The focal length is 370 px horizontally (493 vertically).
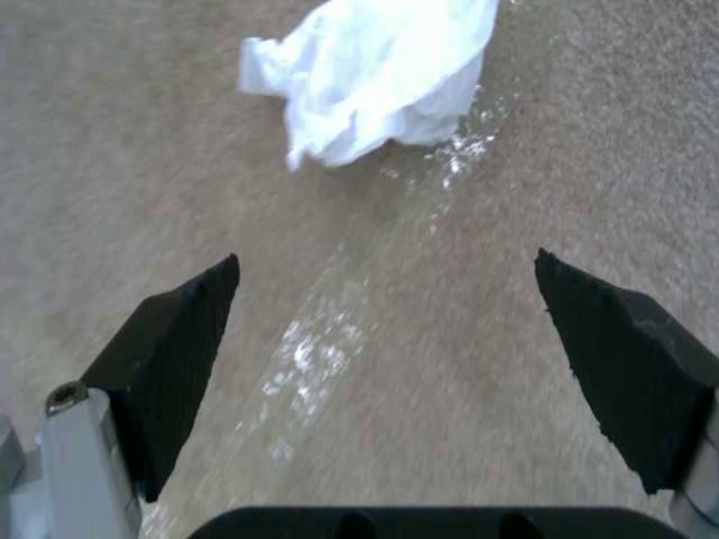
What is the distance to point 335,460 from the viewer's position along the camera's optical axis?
0.715 feet

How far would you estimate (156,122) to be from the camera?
214mm

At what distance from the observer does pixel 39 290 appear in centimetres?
23.8

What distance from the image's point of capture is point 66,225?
0.755ft

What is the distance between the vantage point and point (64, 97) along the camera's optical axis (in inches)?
8.74

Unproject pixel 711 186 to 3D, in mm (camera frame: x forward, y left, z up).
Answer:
(175, -171, 30)

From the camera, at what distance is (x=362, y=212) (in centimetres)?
20.1

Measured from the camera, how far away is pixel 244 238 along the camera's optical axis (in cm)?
21.3

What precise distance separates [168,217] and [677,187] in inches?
10.86

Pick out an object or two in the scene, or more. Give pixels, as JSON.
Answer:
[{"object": "crumpled white tissue", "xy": [374, 75]}]

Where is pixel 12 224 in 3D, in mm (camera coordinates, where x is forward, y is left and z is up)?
(236, 227, 21)

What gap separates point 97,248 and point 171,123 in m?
0.080

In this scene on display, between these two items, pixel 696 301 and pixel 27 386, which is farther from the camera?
pixel 27 386

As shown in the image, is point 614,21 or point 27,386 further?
point 27,386

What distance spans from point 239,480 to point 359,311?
0.115m

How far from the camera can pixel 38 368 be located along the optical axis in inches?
9.61

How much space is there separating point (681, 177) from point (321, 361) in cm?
19.9
